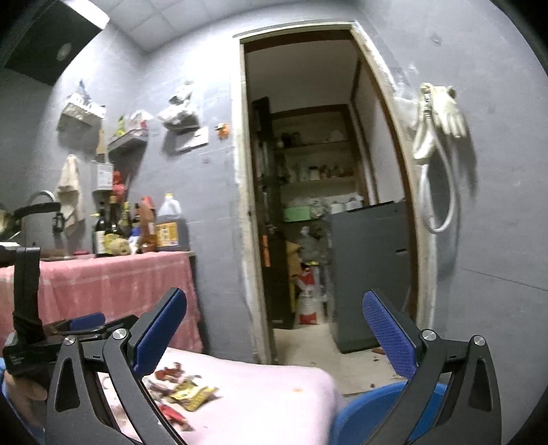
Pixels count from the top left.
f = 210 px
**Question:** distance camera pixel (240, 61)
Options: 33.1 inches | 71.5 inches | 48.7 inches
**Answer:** 33.1 inches

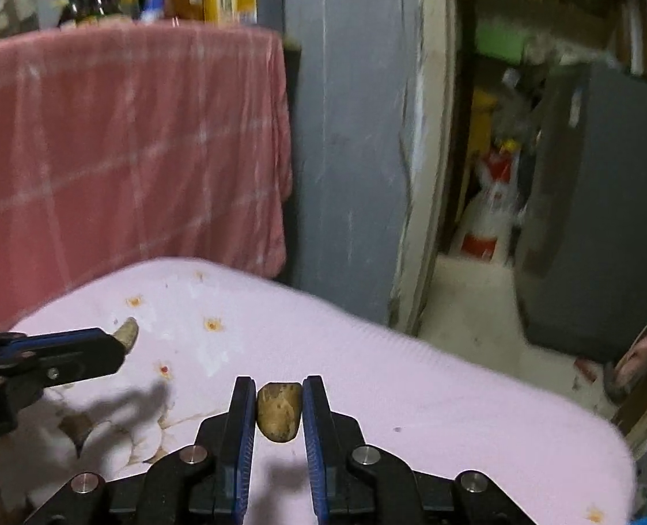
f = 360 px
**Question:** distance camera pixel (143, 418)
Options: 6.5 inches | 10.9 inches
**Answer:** 6.5 inches

